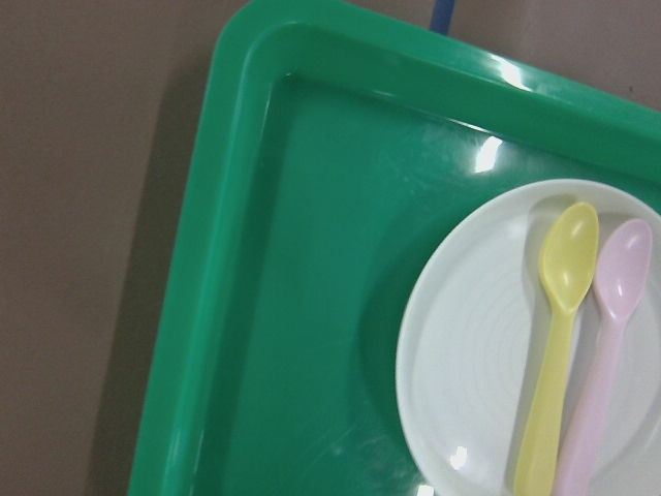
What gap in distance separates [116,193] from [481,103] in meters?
0.180

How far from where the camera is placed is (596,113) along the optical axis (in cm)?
22.2

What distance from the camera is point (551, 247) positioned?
9.86 inches

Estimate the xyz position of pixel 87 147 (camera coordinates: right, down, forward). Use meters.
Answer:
(-0.115, -0.049, 0.227)

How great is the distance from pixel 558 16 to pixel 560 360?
0.191 meters

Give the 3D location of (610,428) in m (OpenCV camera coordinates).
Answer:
(0.158, 0.100, 0.270)

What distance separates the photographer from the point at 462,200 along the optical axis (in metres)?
0.254

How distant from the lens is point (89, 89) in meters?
0.225

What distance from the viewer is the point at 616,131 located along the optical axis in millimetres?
232

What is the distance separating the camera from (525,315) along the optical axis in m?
0.257

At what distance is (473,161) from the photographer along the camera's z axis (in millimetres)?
254

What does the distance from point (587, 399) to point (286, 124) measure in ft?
0.704

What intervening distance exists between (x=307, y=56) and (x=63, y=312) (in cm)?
16.7

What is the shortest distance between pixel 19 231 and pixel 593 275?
28.8cm

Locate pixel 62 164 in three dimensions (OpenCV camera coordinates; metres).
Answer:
(-0.126, -0.040, 0.226)

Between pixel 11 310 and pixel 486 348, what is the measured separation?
0.774 feet

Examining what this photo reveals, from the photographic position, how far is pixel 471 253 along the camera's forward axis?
9.59 inches

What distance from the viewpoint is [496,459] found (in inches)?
10.04
